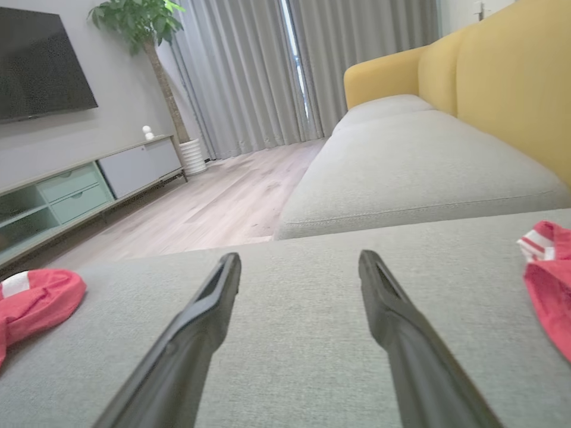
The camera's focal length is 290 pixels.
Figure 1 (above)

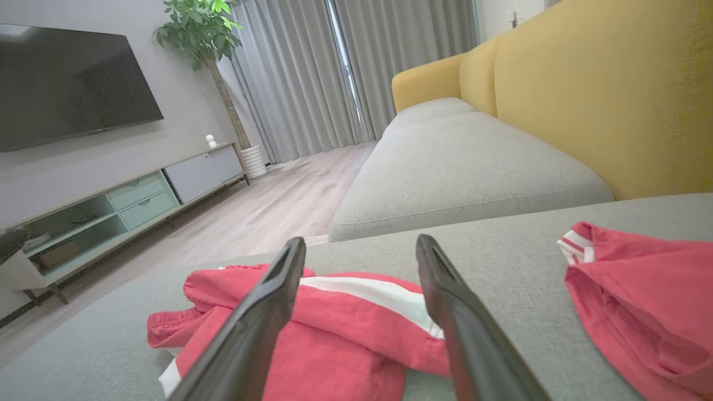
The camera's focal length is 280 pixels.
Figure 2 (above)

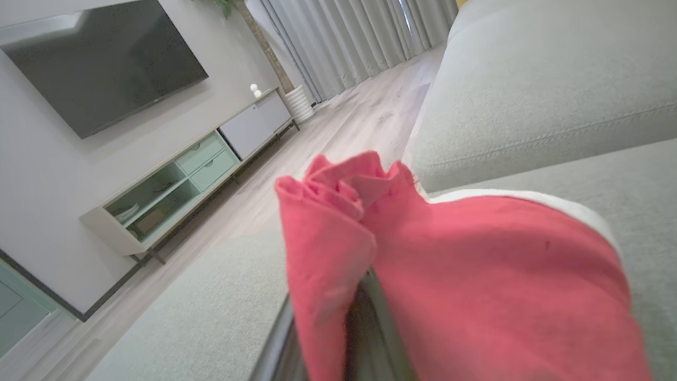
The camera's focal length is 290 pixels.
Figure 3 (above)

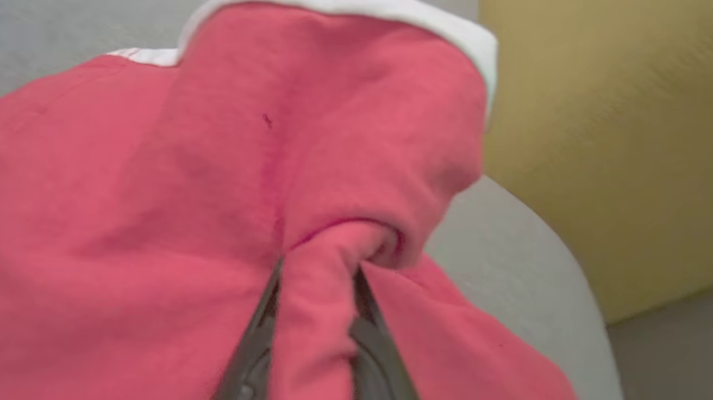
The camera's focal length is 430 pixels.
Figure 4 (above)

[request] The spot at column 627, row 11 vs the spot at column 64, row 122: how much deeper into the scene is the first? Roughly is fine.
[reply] 33 centimetres
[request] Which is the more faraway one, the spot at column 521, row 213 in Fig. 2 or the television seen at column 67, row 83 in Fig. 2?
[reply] The television seen at column 67, row 83 in Fig. 2
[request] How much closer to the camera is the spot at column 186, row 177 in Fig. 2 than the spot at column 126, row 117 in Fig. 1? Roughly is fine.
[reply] 66 centimetres
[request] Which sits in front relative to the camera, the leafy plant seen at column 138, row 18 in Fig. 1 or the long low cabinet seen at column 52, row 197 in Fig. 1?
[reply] The long low cabinet
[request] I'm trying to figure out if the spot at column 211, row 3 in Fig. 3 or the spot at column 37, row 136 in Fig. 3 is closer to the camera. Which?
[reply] The spot at column 37, row 136 in Fig. 3
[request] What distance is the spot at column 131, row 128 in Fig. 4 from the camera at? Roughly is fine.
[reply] 12 centimetres
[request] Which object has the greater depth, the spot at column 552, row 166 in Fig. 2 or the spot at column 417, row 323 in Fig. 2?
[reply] The spot at column 552, row 166 in Fig. 2
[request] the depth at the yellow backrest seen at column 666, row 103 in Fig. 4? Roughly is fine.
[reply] 39 centimetres
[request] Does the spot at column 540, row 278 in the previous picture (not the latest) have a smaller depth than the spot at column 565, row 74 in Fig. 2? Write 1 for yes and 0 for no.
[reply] 1
